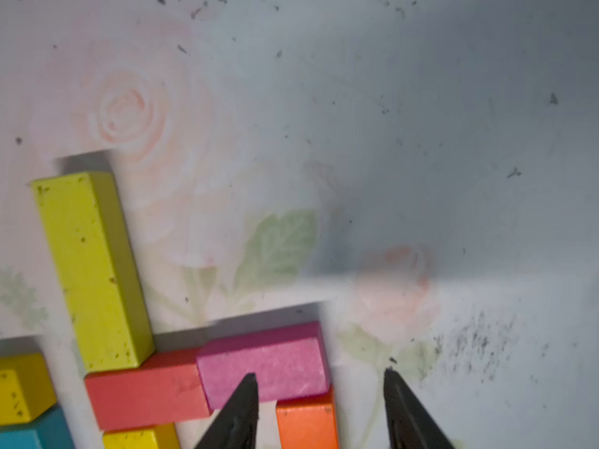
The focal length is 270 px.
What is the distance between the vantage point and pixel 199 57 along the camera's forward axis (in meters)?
0.123

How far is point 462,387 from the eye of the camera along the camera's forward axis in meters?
0.133

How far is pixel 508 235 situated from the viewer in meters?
0.120

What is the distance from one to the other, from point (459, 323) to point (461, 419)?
0.169ft

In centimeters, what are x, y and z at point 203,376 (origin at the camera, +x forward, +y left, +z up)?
(13.0, 4.6, -6.9)

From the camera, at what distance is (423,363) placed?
0.133 meters

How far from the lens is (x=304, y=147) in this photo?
12.4cm

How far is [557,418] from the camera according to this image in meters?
0.130

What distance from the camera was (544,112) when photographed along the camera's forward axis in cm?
11.1

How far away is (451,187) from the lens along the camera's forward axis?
0.120 m

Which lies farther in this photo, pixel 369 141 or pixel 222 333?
pixel 222 333

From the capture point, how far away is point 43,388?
0.153 meters

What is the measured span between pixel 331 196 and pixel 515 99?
0.089 metres

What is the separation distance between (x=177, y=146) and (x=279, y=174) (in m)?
0.051

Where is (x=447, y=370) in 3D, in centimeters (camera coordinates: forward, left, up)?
(13.3, -7.7, -7.0)

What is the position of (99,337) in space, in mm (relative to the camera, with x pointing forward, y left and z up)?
(134, 98, -52)

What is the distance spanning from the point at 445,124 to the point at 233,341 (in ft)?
0.456

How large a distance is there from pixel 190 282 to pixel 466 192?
14.1cm

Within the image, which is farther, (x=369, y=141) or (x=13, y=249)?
(x=13, y=249)

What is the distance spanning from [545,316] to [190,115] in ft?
0.634

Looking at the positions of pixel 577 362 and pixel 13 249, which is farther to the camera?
pixel 13 249
